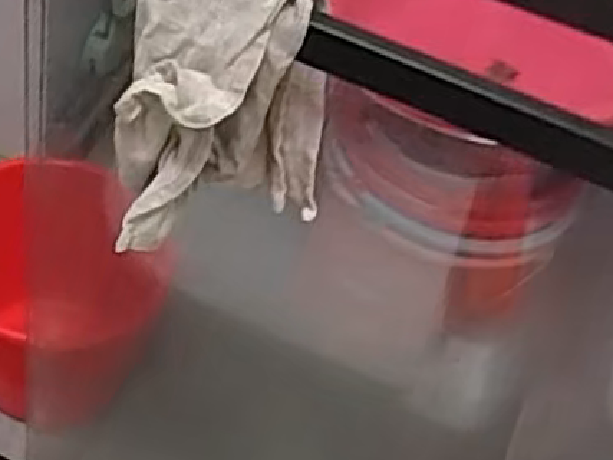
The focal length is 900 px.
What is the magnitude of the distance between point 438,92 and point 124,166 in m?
0.173

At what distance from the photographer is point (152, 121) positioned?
483 mm

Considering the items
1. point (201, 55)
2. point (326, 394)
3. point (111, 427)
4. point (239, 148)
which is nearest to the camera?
point (201, 55)

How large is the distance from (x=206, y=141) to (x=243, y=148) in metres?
0.038

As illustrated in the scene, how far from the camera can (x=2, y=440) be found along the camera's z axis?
52.07 inches

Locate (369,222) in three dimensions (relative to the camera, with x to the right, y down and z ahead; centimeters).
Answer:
(8.5, -0.9, 135.9)

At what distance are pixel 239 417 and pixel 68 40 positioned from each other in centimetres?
87.9

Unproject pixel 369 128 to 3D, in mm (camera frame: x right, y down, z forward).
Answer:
(80, -137, 1309)

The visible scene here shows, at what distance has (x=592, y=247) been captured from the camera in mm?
1248

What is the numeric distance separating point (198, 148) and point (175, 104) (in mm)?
51

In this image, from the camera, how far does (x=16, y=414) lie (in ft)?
4.400

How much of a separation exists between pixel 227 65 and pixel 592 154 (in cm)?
18.4

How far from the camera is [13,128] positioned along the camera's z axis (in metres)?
1.635

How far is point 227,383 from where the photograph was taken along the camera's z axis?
3.913 feet

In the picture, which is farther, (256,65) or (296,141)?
(296,141)

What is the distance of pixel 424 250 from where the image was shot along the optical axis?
134.5 cm

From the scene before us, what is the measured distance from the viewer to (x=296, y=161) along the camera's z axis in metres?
0.586

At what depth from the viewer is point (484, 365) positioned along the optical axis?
1086mm

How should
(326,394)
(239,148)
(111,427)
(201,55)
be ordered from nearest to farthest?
(201,55)
(239,148)
(326,394)
(111,427)

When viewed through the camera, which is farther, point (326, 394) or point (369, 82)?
point (326, 394)

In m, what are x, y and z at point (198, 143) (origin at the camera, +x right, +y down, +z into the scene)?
(-0.061, -0.048, 0.511)

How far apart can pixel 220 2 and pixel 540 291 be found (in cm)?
92.8
